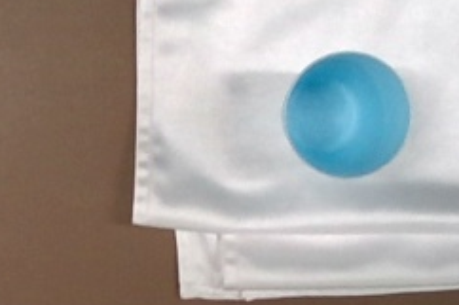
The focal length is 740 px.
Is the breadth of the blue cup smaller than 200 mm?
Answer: Yes
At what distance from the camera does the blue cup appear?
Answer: Around 430 mm
